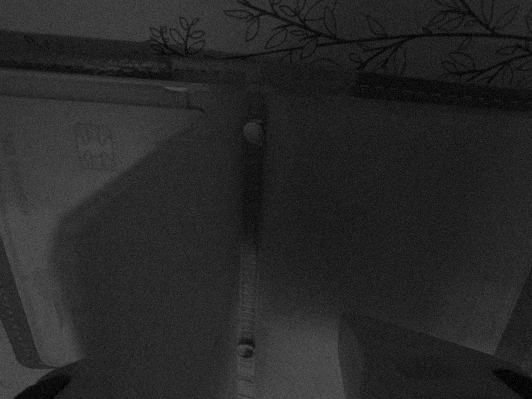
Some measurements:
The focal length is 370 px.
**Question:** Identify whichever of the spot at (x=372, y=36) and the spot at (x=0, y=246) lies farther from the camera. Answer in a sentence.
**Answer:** The spot at (x=0, y=246) is more distant.

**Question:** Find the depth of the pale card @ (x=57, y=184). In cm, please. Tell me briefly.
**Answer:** Around 9.6 cm.

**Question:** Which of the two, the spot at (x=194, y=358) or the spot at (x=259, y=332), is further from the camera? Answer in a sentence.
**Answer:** The spot at (x=259, y=332) is deeper.

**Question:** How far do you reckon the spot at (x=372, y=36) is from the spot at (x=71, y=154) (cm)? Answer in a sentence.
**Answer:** The distance is about 7.8 cm.

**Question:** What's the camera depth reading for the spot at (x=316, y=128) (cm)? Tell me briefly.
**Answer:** Maybe 8.6 cm.

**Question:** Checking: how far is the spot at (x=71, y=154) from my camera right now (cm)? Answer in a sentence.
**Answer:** I'd estimate 9.2 cm.

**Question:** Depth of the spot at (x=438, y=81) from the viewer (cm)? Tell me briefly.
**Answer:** About 8.3 cm.

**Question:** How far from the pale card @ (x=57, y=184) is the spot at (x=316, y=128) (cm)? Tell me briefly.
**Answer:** Around 6.9 cm, point to point.

